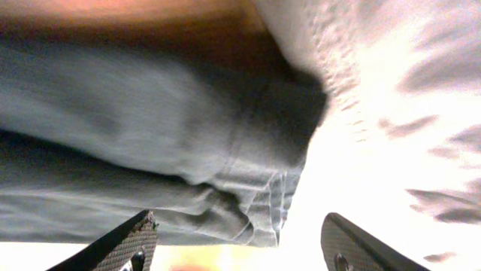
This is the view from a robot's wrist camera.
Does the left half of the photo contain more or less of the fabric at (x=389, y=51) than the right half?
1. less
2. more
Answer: 1
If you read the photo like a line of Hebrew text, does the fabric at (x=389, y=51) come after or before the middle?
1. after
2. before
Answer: 2
